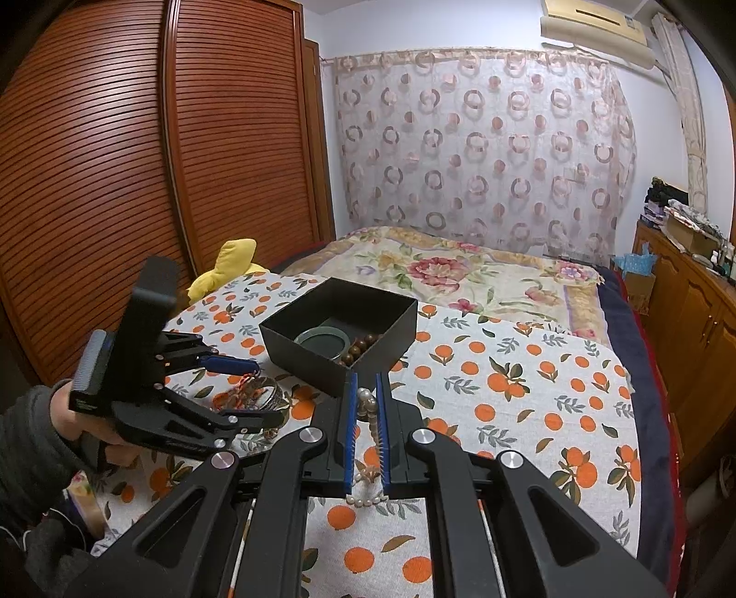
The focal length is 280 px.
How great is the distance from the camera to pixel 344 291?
0.370 meters

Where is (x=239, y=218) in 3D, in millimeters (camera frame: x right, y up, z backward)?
(-497, 361, -994)

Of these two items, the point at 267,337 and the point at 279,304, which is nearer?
the point at 267,337

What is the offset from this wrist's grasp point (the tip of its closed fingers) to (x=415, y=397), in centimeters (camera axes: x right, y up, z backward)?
(4.7, -5.0, -14.1)

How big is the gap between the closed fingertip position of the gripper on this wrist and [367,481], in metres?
0.121

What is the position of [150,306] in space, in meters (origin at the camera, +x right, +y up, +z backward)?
(-0.117, 0.002, -0.121)

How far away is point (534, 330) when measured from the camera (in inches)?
13.21

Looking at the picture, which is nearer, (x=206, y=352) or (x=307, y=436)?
(x=307, y=436)

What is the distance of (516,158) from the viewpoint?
5.096ft

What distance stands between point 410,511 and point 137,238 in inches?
38.57

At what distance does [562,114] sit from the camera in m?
1.200

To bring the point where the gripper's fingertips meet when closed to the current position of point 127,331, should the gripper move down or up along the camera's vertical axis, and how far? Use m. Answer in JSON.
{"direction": "up", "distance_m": 0.025}

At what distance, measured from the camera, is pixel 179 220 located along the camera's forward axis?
0.774m

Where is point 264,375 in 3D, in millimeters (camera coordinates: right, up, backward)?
(-118, -75, -308)

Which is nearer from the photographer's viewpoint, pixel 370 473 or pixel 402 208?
pixel 370 473

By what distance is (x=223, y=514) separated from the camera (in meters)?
0.045

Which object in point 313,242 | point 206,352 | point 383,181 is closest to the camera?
point 206,352

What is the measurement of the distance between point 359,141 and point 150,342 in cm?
232.8

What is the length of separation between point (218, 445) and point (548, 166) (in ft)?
7.092

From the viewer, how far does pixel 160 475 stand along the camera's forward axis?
0.185 meters

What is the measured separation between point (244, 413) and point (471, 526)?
19.1 cm

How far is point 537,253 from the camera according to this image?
180.8 centimetres

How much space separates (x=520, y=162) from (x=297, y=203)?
1.514 metres

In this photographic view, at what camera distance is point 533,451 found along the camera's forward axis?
19.6 cm

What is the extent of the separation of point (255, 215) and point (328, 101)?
156.6 cm

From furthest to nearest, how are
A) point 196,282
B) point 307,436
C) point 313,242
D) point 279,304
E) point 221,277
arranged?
point 313,242, point 221,277, point 196,282, point 279,304, point 307,436

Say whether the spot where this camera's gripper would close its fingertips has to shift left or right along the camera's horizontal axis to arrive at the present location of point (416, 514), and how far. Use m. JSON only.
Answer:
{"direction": "right", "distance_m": 0.036}
